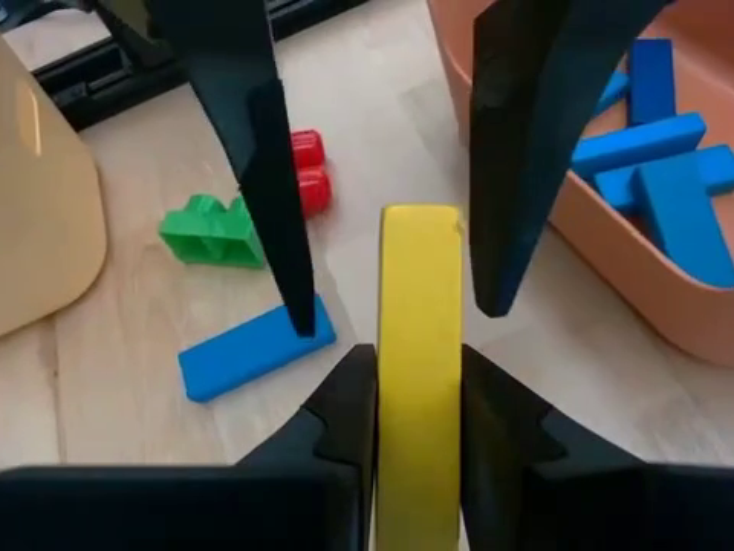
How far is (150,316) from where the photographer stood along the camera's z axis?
0.320 meters

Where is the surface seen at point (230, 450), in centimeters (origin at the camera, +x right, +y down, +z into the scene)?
(-7.6, 9.7, 27.2)

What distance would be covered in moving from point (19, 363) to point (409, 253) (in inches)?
13.37

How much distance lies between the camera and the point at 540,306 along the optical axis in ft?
0.900

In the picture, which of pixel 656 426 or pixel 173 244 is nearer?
pixel 656 426

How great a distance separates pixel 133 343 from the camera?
12.35 inches

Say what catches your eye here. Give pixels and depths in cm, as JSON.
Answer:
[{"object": "yellow bar", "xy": [419, 291], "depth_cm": 8.8}]

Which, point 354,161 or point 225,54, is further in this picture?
point 354,161

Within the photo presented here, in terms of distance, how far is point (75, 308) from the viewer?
33.4 cm

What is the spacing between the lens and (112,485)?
0.035 meters

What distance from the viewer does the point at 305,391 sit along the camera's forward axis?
279 mm

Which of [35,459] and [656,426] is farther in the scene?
[35,459]

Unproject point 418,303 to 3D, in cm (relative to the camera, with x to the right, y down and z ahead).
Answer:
(0.9, 0.5, 8.7)

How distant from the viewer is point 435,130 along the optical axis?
34.1 centimetres

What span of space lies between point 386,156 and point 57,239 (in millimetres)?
215

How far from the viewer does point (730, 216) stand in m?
0.274

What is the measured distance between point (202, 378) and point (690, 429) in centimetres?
25.1

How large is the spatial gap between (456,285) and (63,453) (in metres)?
0.300
